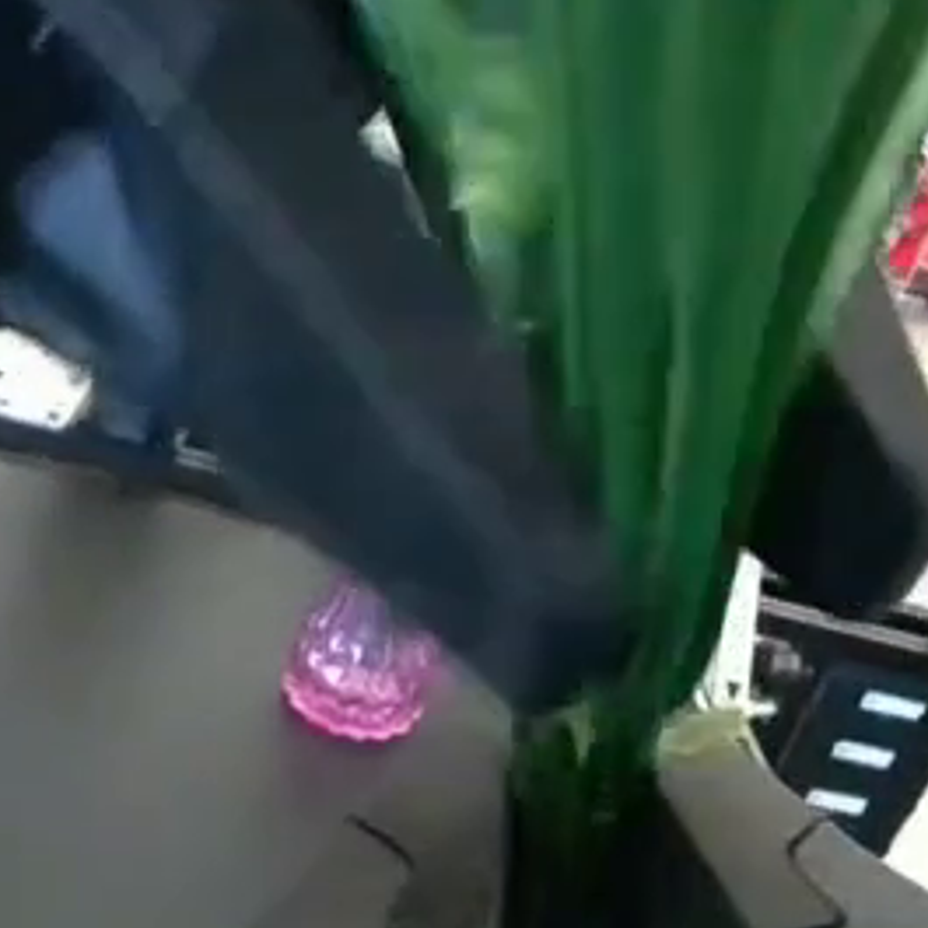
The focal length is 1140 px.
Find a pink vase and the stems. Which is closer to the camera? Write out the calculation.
Pink vase: pixel (355, 663), depth ≈ 52.4 cm
Stems: pixel (670, 428), depth ≈ 7.1 cm
Compare the depths: 7.1 < 52.4
Closer to the camera: stems
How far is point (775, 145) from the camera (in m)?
0.063
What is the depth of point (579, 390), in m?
0.072
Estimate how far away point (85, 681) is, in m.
0.505
